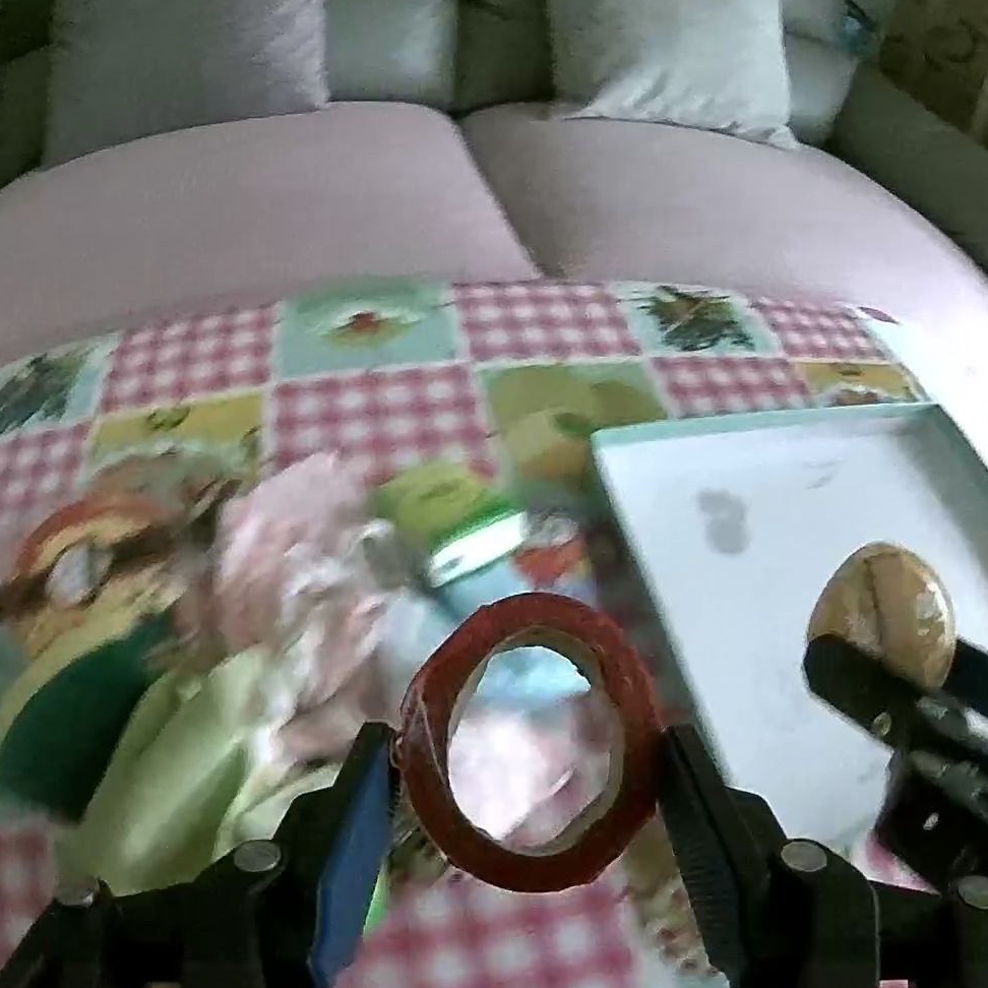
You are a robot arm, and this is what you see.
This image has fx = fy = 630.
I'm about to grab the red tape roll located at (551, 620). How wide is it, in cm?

5.3 cm, roughly.

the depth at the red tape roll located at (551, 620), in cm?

It's 12.0 cm away.

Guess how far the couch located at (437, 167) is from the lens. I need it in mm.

Estimated at 550 mm.

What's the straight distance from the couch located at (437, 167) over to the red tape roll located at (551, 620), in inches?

It's about 24.6 in.

